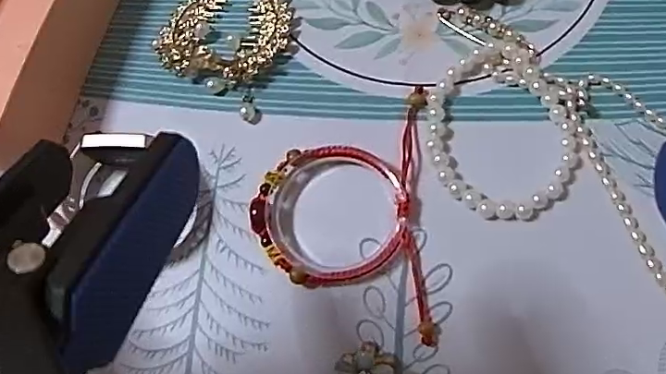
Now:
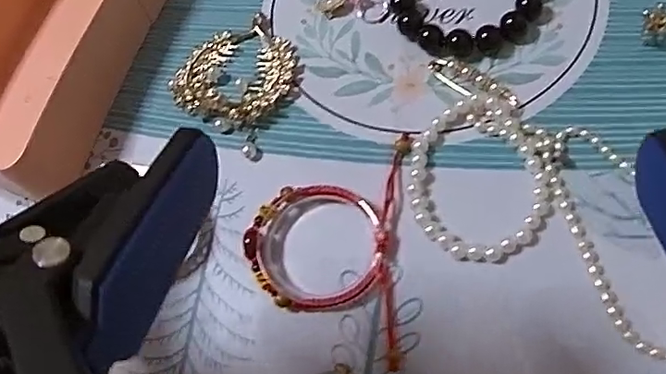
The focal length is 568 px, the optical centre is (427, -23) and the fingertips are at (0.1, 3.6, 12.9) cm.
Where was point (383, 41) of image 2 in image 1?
out of view
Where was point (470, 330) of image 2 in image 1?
[504, 295]
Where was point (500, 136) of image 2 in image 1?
[520, 86]
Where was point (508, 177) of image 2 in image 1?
[532, 129]
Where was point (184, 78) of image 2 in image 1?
[169, 36]
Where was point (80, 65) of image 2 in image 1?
[53, 29]
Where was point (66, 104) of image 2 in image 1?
[40, 73]
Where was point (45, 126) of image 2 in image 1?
[18, 99]
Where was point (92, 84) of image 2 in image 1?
[67, 49]
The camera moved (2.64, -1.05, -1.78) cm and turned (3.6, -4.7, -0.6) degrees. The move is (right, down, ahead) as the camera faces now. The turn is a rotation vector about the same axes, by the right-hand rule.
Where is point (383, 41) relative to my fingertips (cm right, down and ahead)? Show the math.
Match in image 1: out of view, so can't triangulate
Depth by eye: about 31.3 cm
Right of the camera = (x - centre x) * depth / focal length = (383 - 427) * 31.3 / 568 = -2.4 cm
Down from the camera = (y - centre y) * depth / focal length = (41 - (-23)) * 31.3 / 568 = 3.5 cm
From the fingertips = (right, down, depth) - fingertips = (-2.4, 3.5, 31.3) - (0.1, 3.6, 12.9) = (-2.5, -0.1, 18.4) cm
Between the fingers? no
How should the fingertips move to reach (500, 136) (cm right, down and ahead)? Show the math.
Match in image 1: (520, 86)
Lens distortion: small
Corrected for the turn = (520, 86) rotated by (-3.6, 4.7, 0.6) degrees = (569, 127)
Shift in x = 569 - 500 = 69 px
Pixels from centre = 569 - 427 = 142 px
Depth = (focal length * move right - pixels from centre * move ahead) / shift = (568 * 2.64 - 142 * (-1.78)) / 69 = (1499.52 - (-252.76)) / 69 = 1752.28 / 69 = 25.4 cm
Right of the camera: about 3.4 cm
Down from the camera: about 7.4 cm
From the fingertips = (right, down, depth) - fingertips = (3.4, 7.4, 25.4) - (0.1, 3.6, 12.9) = (3.3, 3.8, 12.5) cm
Between the fingers? no
